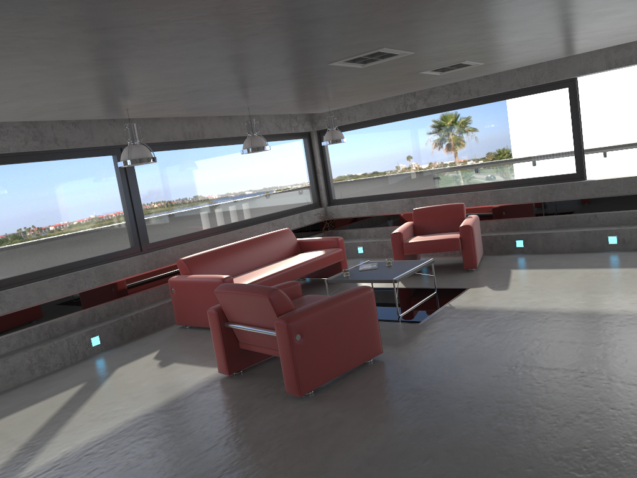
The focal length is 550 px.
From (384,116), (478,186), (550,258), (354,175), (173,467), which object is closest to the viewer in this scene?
(173,467)

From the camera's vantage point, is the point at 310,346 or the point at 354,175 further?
the point at 354,175

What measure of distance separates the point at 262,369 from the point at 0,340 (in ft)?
10.1

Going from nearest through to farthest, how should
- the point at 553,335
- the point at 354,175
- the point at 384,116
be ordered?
the point at 553,335 < the point at 384,116 < the point at 354,175

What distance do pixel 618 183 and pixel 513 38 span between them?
3.87 m

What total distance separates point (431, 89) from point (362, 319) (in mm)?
5600

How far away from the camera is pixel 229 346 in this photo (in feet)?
16.4

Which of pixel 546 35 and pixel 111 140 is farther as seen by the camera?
pixel 111 140

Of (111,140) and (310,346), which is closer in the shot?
(310,346)

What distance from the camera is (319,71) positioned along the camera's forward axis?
517 cm

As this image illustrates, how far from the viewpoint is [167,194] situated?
804 cm

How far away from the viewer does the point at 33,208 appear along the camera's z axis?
6508mm

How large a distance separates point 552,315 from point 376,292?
253 cm

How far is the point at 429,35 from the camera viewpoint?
4.30 meters

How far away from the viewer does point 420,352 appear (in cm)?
495

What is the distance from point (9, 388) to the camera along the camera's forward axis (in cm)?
576

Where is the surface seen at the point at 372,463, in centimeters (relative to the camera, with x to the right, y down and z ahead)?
(32, 133, 327)

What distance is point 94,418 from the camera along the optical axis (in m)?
4.61

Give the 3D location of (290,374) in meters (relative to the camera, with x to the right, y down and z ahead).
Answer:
(-0.22, 1.06, 4.30)

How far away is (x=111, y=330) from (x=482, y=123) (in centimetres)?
637

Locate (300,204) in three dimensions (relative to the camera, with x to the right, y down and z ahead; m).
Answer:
(-0.34, -0.66, 10.52)

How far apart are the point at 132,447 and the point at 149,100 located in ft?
10.2

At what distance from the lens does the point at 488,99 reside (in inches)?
345
